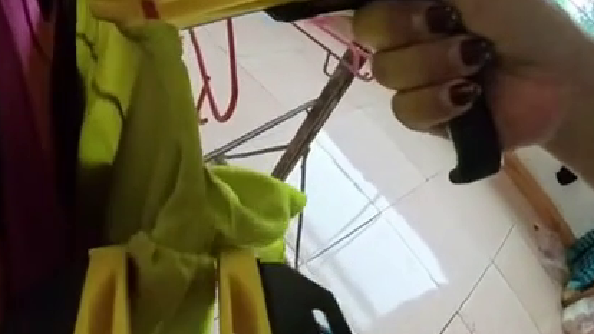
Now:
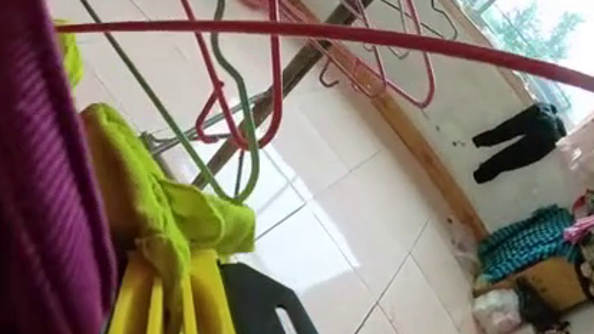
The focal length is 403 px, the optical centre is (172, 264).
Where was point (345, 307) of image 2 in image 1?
[423, 318]
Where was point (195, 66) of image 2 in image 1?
[265, 85]
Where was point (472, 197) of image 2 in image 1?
[557, 200]
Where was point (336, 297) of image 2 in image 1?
[416, 309]
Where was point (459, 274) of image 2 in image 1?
[547, 283]
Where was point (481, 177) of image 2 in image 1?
[564, 178]
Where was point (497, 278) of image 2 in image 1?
[585, 285]
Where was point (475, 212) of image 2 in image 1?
[561, 217]
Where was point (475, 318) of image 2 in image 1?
[564, 330]
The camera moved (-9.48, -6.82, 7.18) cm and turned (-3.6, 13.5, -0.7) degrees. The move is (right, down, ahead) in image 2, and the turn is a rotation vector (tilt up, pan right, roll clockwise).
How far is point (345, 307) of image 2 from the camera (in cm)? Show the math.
Match in image 1: (423, 318)
Lens distortion: too large to triangulate
Depth by eye ≈ 196.9 cm
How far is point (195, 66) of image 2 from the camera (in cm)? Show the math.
Match in image 1: (265, 85)
Lens distortion: too large to triangulate
Depth by eye ≈ 222.6 cm
